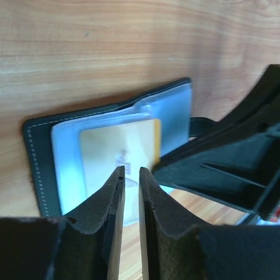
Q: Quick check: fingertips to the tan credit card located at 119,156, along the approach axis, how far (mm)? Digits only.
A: 20
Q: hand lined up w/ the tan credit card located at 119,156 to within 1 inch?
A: yep
